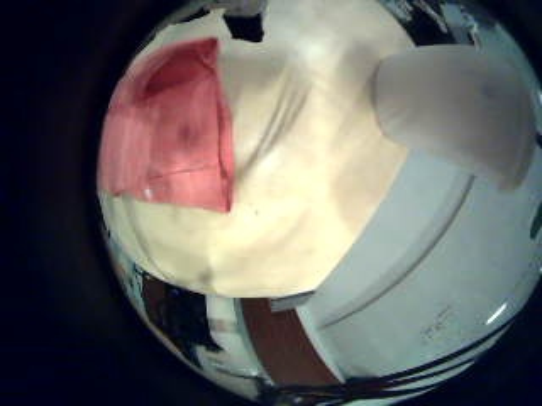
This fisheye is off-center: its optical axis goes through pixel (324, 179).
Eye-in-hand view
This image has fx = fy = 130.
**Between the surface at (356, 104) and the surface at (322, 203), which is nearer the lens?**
the surface at (356, 104)

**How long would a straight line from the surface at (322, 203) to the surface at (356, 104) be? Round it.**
16 cm

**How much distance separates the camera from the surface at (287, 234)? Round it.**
20 cm

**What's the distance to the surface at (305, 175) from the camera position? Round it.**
17 cm

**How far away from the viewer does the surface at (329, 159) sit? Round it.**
18 cm

